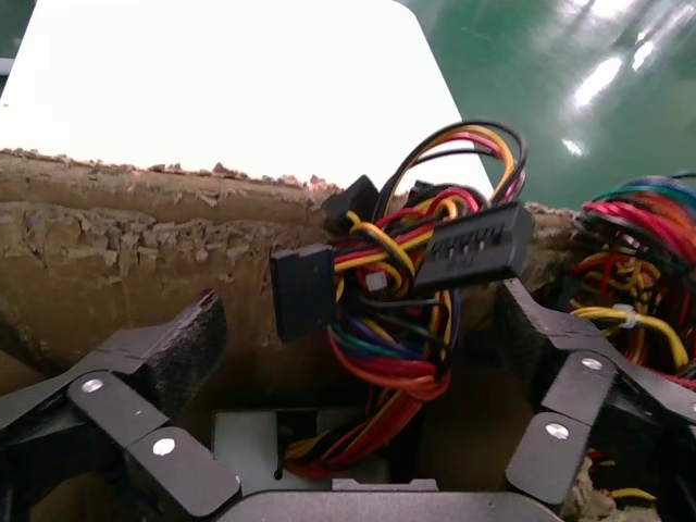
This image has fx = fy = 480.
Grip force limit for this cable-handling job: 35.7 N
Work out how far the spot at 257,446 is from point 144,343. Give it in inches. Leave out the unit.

5.0

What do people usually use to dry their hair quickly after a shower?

A hair dryer

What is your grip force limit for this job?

35.7 N

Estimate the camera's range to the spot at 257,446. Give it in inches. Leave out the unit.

8.6

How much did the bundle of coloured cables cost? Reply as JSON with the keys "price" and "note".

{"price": null, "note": "The photo can't show what the cables cost."}

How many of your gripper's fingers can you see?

Two

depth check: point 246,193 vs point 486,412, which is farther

point 486,412

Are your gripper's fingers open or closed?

Open

